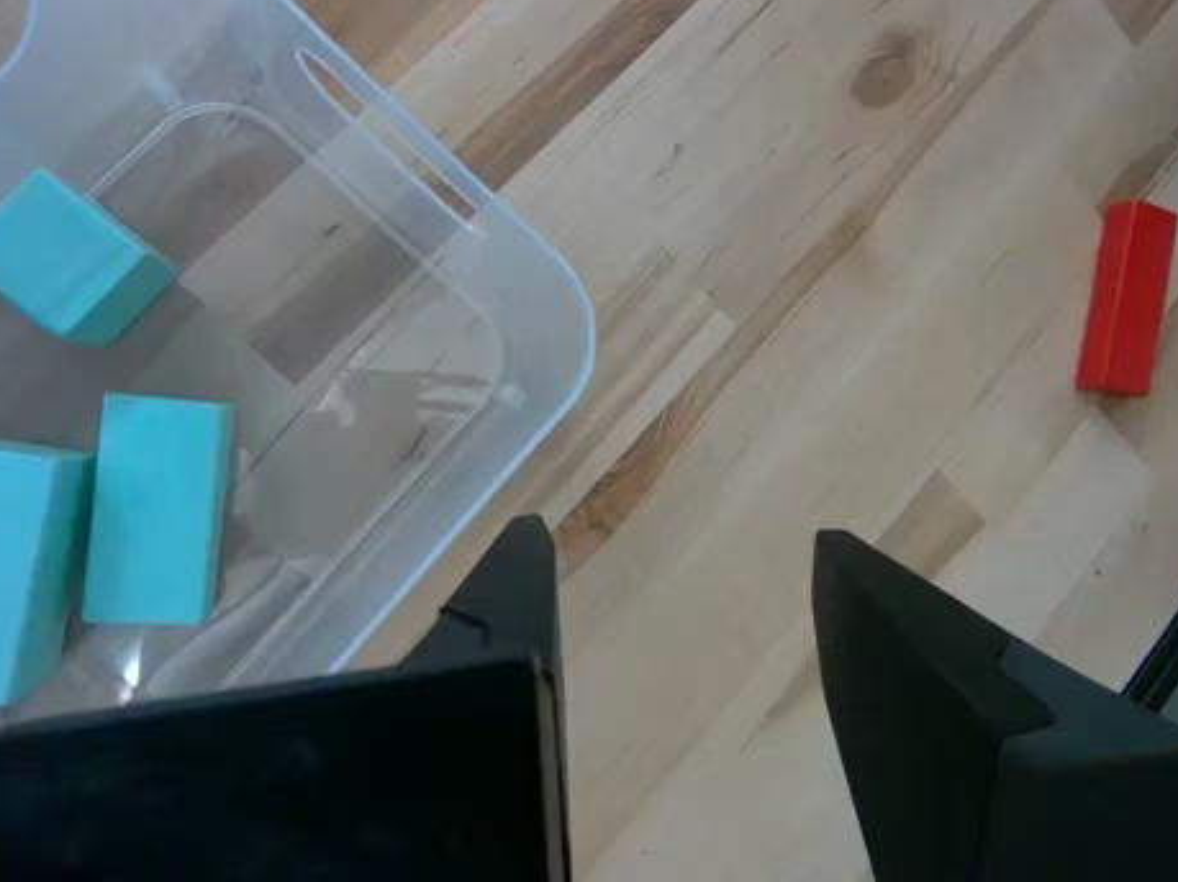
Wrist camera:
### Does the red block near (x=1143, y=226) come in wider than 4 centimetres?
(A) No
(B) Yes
A

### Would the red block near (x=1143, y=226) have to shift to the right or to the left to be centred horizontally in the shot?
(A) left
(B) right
A

